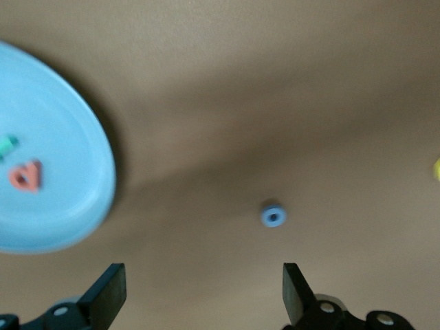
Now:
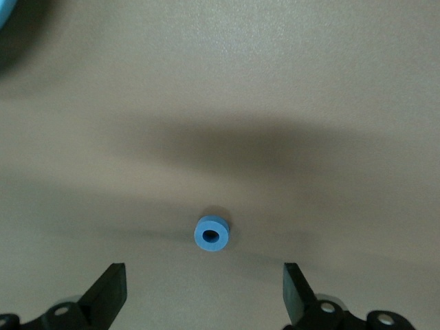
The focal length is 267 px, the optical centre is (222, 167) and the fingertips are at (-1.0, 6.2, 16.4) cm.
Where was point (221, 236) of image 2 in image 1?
[280, 215]
